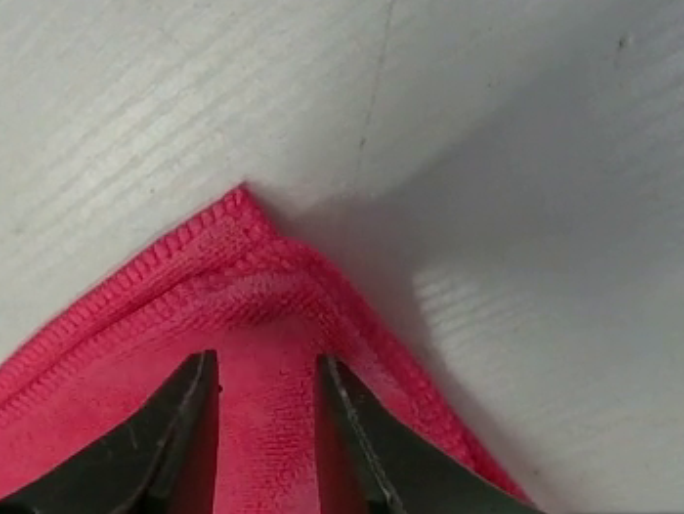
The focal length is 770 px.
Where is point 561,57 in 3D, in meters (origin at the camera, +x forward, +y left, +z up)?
(0.138, -0.038, 0.034)

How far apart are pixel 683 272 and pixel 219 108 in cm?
9.5

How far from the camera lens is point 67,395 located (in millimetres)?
200

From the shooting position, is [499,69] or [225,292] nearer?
[499,69]

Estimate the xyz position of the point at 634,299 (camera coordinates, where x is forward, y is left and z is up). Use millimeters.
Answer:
(154, -56, -8)

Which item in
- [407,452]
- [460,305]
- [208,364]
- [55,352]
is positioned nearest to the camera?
[407,452]

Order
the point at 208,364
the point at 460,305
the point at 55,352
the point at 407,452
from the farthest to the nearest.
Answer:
the point at 55,352
the point at 460,305
the point at 208,364
the point at 407,452

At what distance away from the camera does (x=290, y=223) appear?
0.543ft

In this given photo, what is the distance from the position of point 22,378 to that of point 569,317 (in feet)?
0.47

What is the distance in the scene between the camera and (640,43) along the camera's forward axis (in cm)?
13.4

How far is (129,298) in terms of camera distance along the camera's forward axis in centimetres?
18.0

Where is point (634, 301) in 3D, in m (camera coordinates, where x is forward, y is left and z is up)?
(0.154, -0.056, -0.009)

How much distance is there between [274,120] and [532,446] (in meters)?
0.09

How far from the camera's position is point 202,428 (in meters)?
0.12

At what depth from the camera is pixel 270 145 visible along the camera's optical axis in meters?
0.16

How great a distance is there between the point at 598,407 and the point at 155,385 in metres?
0.10

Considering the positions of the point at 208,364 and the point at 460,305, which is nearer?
the point at 208,364

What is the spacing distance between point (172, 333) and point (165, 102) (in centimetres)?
5.3

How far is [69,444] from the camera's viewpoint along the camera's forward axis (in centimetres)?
21.1

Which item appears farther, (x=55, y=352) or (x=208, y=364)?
(x=55, y=352)

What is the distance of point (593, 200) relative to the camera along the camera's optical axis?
0.15 m

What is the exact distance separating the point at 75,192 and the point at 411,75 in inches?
3.30

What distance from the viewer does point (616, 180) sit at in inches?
5.69
